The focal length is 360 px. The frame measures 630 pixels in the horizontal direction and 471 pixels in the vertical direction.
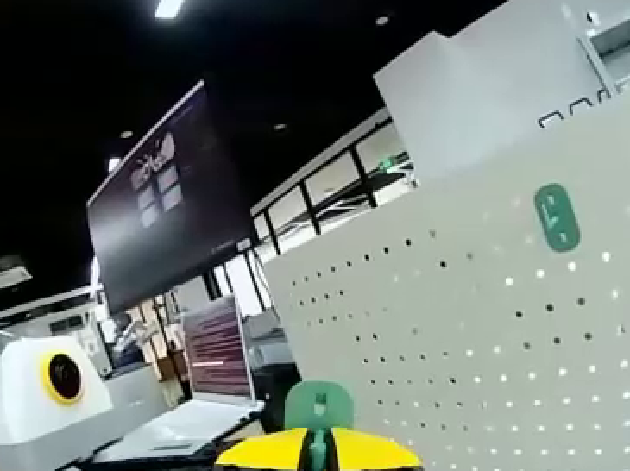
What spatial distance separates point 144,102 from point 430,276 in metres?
2.96

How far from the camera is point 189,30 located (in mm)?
2139

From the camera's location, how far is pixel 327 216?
455.4 cm

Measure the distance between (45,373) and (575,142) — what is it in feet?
1.04

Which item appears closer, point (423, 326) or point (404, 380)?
point (423, 326)

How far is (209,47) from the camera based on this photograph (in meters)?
2.38

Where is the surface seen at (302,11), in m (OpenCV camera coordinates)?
(-0.085, -1.665, 2.335)

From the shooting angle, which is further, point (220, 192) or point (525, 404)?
point (220, 192)

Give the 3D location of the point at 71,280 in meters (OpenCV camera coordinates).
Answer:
(-3.575, 0.605, 4.478)

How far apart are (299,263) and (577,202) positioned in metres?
0.31

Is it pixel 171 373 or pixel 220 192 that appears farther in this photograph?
pixel 171 373

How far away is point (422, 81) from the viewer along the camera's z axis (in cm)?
267.2

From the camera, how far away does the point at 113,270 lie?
887 mm

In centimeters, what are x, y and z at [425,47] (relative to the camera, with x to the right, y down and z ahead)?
(89.2, -154.1, 259.7)

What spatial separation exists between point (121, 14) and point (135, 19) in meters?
0.11

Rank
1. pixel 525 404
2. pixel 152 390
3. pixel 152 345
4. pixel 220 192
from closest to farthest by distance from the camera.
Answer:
pixel 525 404
pixel 220 192
pixel 152 390
pixel 152 345

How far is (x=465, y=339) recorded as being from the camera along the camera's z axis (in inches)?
10.76

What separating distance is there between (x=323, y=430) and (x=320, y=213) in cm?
451.7

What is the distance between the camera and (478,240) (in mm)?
252

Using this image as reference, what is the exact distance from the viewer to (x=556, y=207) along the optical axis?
0.20 meters

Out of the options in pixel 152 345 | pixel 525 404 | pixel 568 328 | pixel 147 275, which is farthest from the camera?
pixel 152 345

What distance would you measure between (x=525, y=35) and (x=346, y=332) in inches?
109.03

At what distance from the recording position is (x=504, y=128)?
2.34 meters
